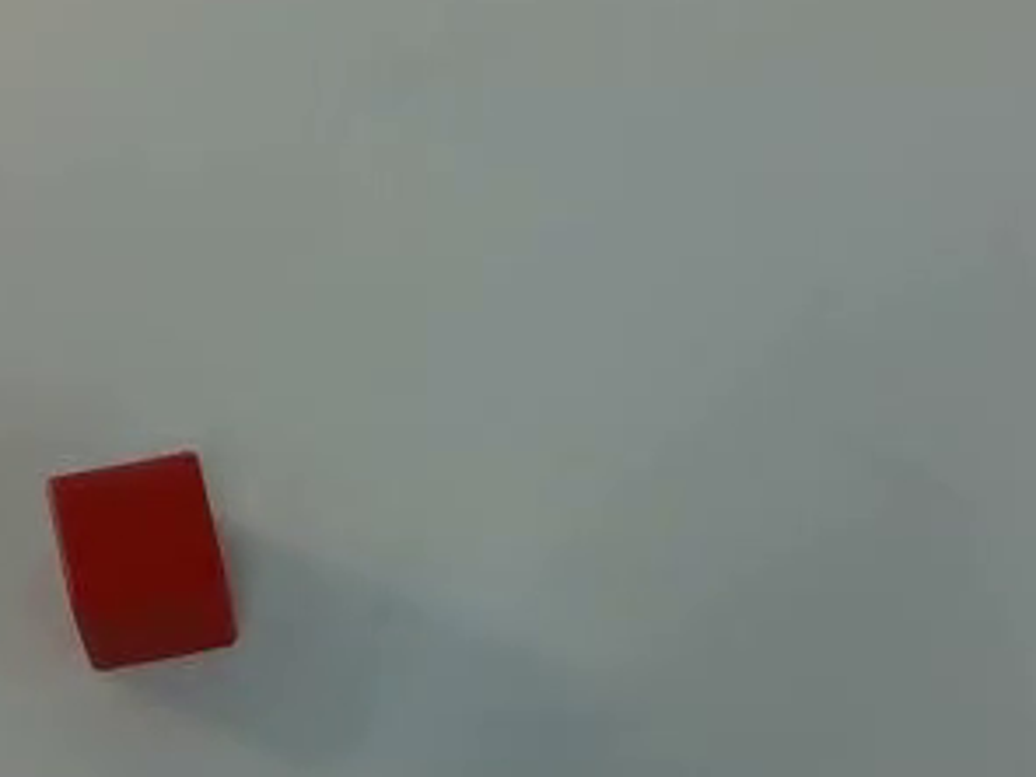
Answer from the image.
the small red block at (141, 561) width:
1 in.
